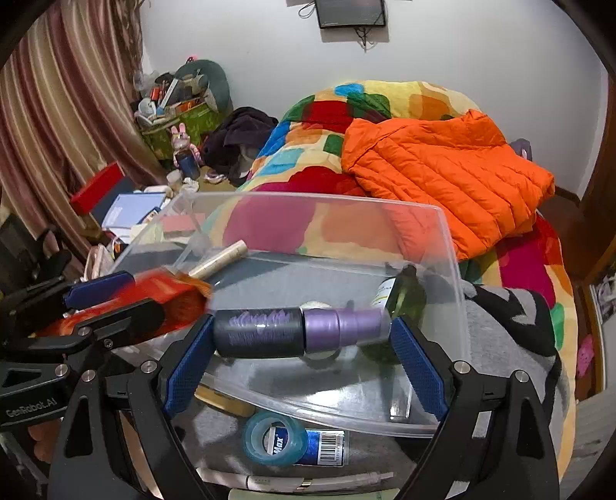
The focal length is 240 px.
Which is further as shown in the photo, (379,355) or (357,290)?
(357,290)

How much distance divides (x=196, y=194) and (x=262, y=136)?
27.12 inches

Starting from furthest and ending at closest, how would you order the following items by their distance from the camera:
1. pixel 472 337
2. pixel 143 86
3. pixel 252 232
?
pixel 143 86
pixel 252 232
pixel 472 337

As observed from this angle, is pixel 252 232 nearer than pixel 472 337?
No

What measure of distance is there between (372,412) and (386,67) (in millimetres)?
1658

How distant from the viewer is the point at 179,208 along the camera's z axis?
0.227m

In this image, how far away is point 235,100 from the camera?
1.486 meters

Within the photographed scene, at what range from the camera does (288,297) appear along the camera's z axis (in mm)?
214

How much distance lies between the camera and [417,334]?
0.089 m

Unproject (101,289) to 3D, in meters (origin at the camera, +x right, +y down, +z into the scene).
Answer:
(-0.141, 0.024, 0.121)

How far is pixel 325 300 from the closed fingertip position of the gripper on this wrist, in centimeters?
7.9

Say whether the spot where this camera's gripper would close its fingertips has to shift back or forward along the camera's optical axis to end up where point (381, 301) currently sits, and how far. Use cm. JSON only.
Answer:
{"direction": "forward", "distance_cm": 2.7}

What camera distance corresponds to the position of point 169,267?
22.5 cm

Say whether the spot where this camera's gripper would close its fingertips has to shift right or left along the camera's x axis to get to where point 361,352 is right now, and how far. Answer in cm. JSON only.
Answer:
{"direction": "right", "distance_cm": 4.3}

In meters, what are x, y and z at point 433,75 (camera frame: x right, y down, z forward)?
(0.814, -1.125, 0.991)

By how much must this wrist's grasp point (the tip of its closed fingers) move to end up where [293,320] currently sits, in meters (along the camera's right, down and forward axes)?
(-0.005, -0.007, -0.024)

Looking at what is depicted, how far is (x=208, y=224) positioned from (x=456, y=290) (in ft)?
0.803

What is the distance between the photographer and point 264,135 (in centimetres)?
80.2

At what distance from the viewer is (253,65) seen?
1.248 meters

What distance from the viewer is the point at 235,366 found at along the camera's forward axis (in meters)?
0.173

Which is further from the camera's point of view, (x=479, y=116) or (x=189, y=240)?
(x=479, y=116)

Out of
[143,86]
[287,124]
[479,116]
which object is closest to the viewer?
[479,116]

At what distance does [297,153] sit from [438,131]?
352 millimetres

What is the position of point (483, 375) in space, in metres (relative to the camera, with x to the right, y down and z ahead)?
(0.065, 0.043, 0.058)

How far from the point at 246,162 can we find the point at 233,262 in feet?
2.366

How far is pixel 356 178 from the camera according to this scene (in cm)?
44.6

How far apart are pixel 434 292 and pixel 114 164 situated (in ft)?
3.995
